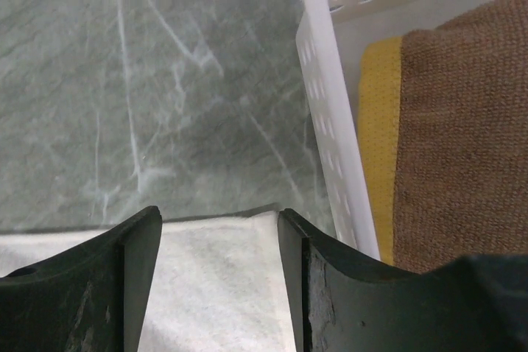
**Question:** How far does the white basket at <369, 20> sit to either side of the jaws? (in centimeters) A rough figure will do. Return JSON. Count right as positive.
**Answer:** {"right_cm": 7}

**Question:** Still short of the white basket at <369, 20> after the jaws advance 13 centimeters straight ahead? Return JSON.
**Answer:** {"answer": false}

